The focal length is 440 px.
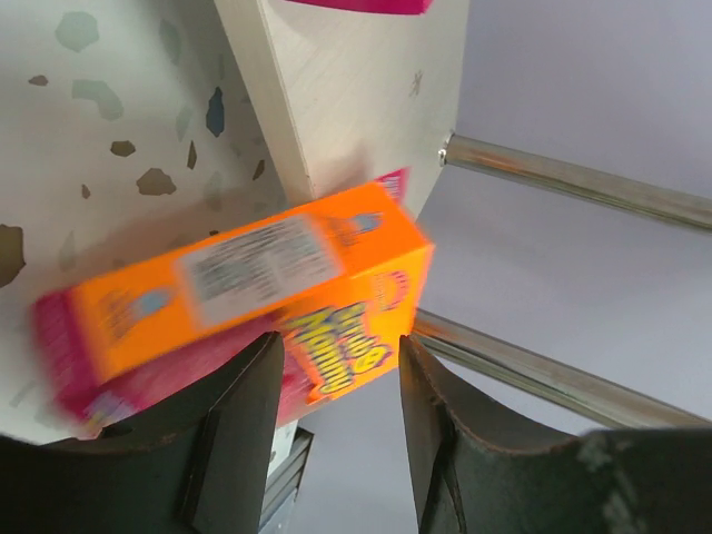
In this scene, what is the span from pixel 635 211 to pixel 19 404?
37.4cm

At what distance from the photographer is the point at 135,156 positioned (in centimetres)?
16.7

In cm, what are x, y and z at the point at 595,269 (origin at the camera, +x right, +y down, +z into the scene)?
(20.2, -0.1, 37.4)

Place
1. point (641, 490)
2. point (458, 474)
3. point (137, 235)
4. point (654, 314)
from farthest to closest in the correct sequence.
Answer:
1. point (654, 314)
2. point (137, 235)
3. point (458, 474)
4. point (641, 490)

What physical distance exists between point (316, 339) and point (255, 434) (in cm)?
5.8

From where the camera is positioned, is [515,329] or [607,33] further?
[515,329]

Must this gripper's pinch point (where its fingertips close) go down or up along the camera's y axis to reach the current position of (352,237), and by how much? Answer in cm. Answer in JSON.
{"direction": "up", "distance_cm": 3.6}

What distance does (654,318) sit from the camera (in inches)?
14.33

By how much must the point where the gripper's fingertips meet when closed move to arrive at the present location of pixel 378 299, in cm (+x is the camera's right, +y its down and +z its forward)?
(1.4, -1.3, 1.7)

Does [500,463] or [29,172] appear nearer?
[500,463]

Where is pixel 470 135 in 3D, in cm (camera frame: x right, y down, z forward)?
(9.7, -12.3, 39.4)

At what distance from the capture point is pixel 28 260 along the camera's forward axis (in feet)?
0.468

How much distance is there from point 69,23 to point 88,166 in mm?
44

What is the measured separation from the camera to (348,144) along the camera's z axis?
186 millimetres

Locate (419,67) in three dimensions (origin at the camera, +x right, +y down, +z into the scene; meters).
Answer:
(0.031, -0.111, 0.236)

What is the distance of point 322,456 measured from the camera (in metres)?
0.513

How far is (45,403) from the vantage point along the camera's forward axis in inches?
6.58

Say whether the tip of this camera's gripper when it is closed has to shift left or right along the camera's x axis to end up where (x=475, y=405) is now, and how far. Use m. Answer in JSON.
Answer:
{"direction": "right", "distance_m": 0.030}

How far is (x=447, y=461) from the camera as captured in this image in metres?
0.069

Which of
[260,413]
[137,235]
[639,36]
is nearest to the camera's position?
[260,413]

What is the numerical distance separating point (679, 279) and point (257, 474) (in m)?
0.379

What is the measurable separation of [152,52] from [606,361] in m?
0.403

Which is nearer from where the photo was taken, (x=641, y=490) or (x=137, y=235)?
(x=641, y=490)

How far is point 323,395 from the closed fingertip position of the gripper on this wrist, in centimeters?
5.1

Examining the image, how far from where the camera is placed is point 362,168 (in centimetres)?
20.9

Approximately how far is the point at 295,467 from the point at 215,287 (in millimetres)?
423

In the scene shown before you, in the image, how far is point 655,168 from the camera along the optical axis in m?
0.344
